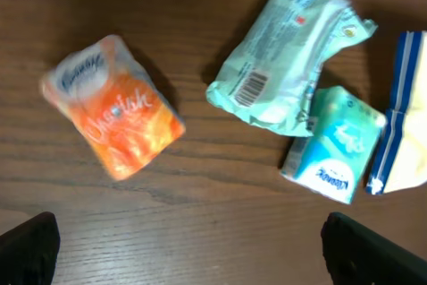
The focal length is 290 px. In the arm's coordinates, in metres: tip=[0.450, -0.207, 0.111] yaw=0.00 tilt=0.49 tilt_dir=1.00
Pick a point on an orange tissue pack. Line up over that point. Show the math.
Orange tissue pack: at (114, 106)
Where the gripper would land: (143, 168)
Error right in the picture ≈ -0.020 m
Error up in the picture ≈ 0.042 m
Picture right, in the arm's axes = (cos(yaw), sin(yaw)) = (cos(0.00), sin(0.00)) = (1.000, 0.000)
Picture up, in the arm's axes = (-sin(yaw), cos(yaw)) = (0.000, 1.000)
Move = error right · picture right + error up · picture up = -0.020 · (1.000, 0.000) + 0.042 · (0.000, 1.000) = (-0.020, 0.042) m
Target = tip + move = (0.450, -0.207) + (-0.020, 0.042) = (0.430, -0.165) m
Length of the move = √((-0.020)² + 0.042²) = 0.047 m
Already lined up (within 0.02 m)? 0.047 ≥ 0.02, so no
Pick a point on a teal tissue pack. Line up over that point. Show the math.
Teal tissue pack: at (334, 143)
Where the gripper would land: (143, 168)
Error right in the picture ≈ 0.129 m
Error up in the picture ≈ 0.018 m
Picture right, in the arm's axes = (cos(yaw), sin(yaw)) = (cos(0.00), sin(0.00)) = (1.000, 0.000)
Picture up, in the arm's axes = (-sin(yaw), cos(yaw)) = (0.000, 1.000)
Move = error right · picture right + error up · picture up = 0.129 · (1.000, 0.000) + 0.018 · (0.000, 1.000) = (0.129, 0.018) m
Target = tip + move = (0.450, -0.207) + (0.129, 0.018) = (0.579, -0.189) m
Length of the move = √(0.129² + 0.018²) = 0.130 m
Already lined up (within 0.02 m)? 0.130 ≥ 0.02, so no
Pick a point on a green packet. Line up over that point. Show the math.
Green packet: at (284, 50)
Where the gripper would land: (143, 168)
Error right in the picture ≈ 0.084 m
Error up in the picture ≈ 0.078 m
Picture right, in the arm's axes = (cos(yaw), sin(yaw)) = (cos(0.00), sin(0.00)) = (1.000, 0.000)
Picture up, in the arm's axes = (-sin(yaw), cos(yaw)) = (0.000, 1.000)
Move = error right · picture right + error up · picture up = 0.084 · (1.000, 0.000) + 0.078 · (0.000, 1.000) = (0.084, 0.078) m
Target = tip + move = (0.450, -0.207) + (0.084, 0.078) = (0.534, -0.129) m
Length of the move = √(0.084² + 0.078²) = 0.115 m
Already lined up (within 0.02 m)? 0.115 ≥ 0.02, so no
